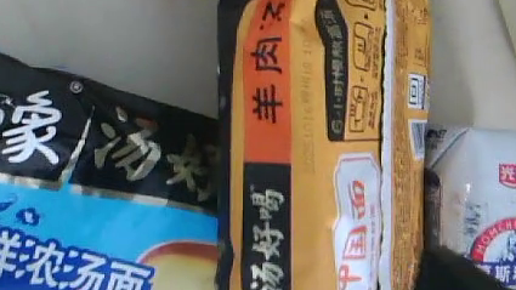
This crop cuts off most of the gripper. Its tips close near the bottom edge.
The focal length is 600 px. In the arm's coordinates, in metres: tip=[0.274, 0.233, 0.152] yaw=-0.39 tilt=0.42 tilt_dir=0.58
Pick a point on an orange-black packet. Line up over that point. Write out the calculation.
Orange-black packet: at (323, 140)
Where the gripper would land: (134, 206)
Error right in the image ≈ 0.050 m
Error up in the image ≈ 0.027 m
Image right, in the arm's axes = (cos(yaw), sin(yaw)) = (cos(-0.39), sin(-0.39)) = (0.925, -0.380)
Image up, in the arm's axes = (-sin(yaw), cos(yaw)) = (0.380, 0.925)
Move = error right × image right + error up × image up = 0.050 × (0.925, -0.380) + 0.027 × (0.380, 0.925) = (0.057, 0.006) m
Target = tip + move = (0.274, 0.233) + (0.057, 0.006) = (0.331, 0.239) m
Length of the move = √(0.057² + 0.006²) = 0.057 m
Lined up before the move (within 0.02 m)? 0.057 ≥ 0.02, so no
